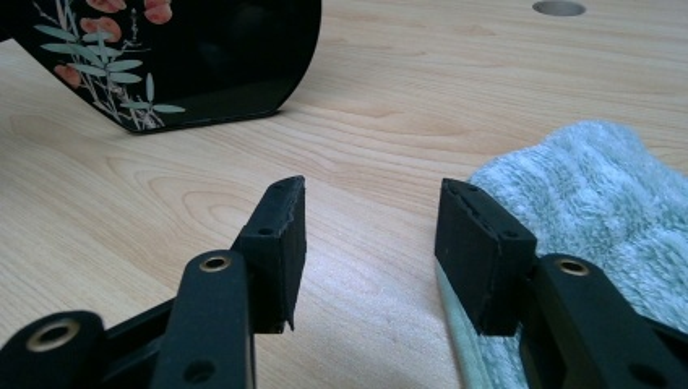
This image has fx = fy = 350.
(1) How far away does the spot at pixel x=412, y=169 sit from the point where this was shot, in centimeters?
Solution: 20.5 cm
(2) Tell me how far into the scene the pale blue cloth at x=601, y=219 sits, measured from the camera. [centimeters]
Solution: 11.8 cm
(3) I need to know which is nearer the camera, the spot at pixel x=41, y=182 or the spot at pixel x=466, y=252.
Solution: the spot at pixel x=466, y=252
(4) How far is the spot at pixel x=65, y=180 from where the picture was taken, in centimeters?
Solution: 22.2 cm
